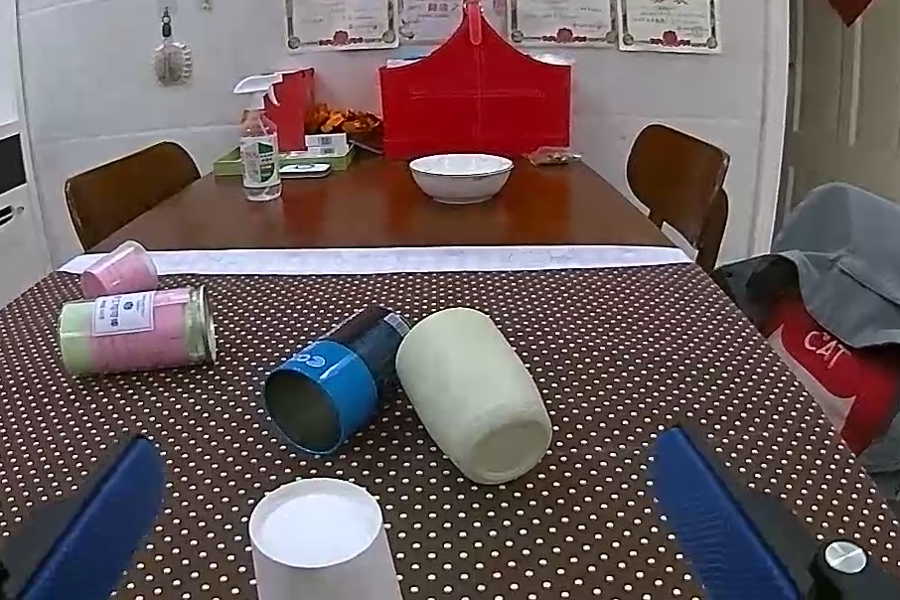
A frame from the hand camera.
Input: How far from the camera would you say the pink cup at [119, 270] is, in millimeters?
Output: 605 millimeters
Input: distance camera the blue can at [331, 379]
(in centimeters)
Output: 37.5 centimeters
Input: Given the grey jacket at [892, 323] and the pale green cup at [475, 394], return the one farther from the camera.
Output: The grey jacket
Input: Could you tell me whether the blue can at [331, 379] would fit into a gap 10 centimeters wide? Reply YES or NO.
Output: YES
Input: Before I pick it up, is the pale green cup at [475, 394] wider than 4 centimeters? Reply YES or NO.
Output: YES
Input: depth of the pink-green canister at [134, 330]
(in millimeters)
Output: 467 millimeters
